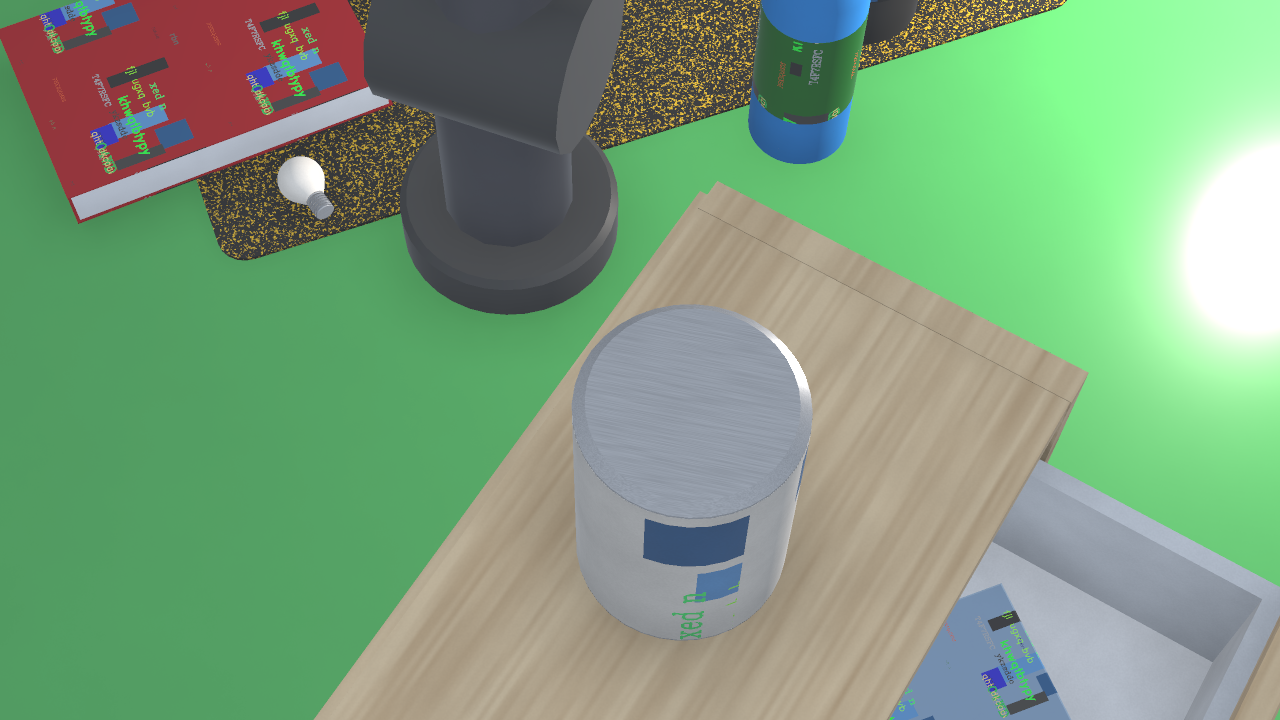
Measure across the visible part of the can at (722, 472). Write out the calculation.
Actual size ~ 7.0 cm
Endpoints: (574, 472), (802, 472)
Size in the image = 802 - 574 = 228 px
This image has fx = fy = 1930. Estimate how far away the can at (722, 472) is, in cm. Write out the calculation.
Distance = focal length * actual size / size in the image = 1930 * 7.0 / 228 = 59.3 cm
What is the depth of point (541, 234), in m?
1.078
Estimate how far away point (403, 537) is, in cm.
103.3
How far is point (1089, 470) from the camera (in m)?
1.059
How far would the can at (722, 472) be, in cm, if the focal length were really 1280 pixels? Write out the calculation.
Distance = focal length * actual size / size in the image = 1280 * 7.0 / 228 = 39.3 cm
